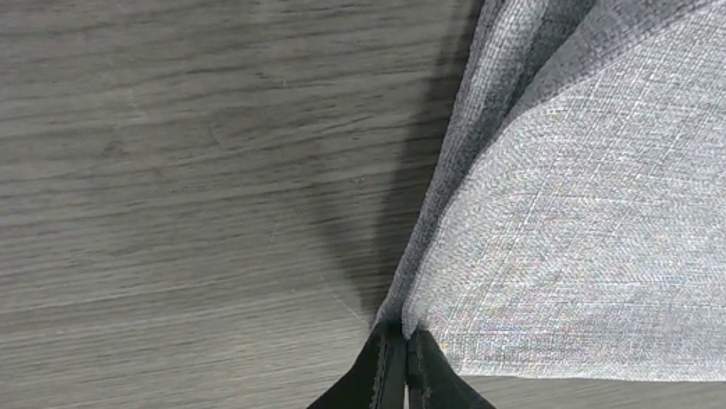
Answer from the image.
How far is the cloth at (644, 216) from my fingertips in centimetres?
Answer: Roughly 7.0 centimeters
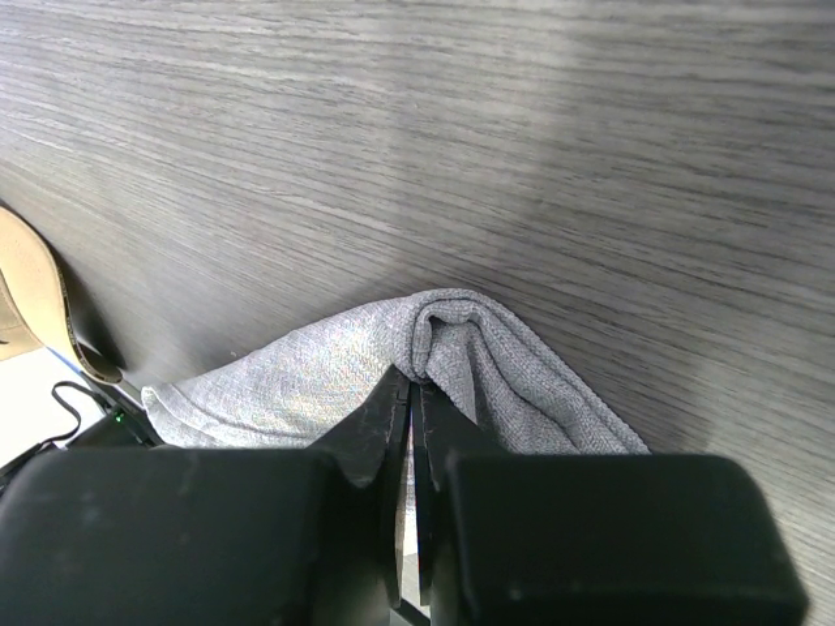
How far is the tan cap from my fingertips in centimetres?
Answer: Roughly 36.7 centimeters
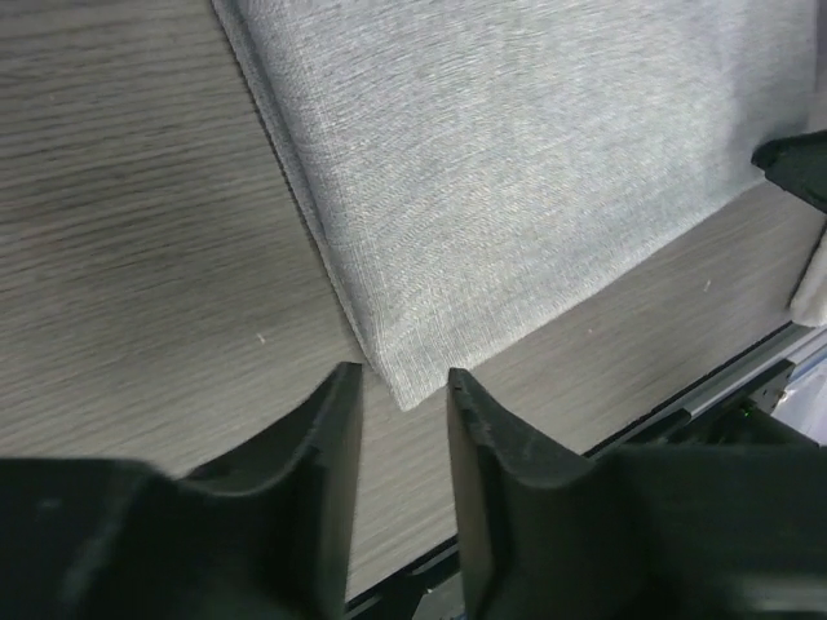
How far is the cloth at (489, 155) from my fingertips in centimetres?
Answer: Roughly 8.0 centimeters
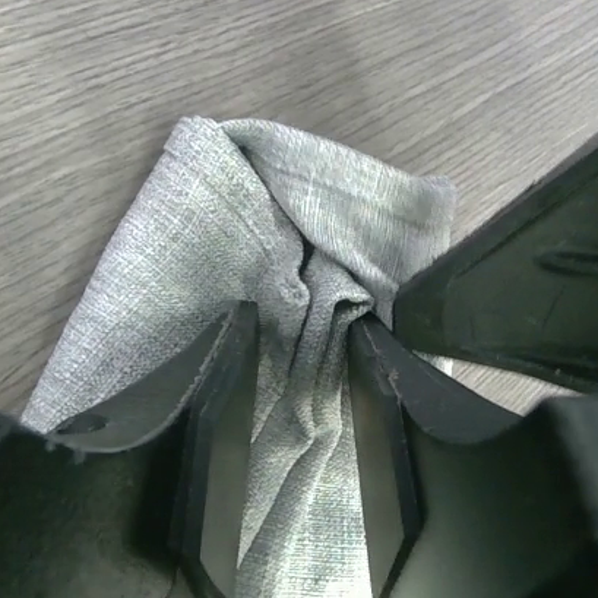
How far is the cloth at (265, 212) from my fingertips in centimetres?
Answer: Roughly 3.0 centimeters
